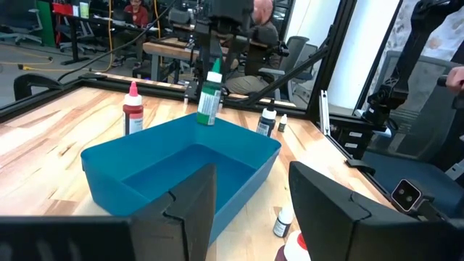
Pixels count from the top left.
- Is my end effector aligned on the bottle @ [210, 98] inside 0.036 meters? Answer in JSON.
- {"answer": false}
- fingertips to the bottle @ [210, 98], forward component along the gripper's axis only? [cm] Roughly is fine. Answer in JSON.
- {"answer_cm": 32}
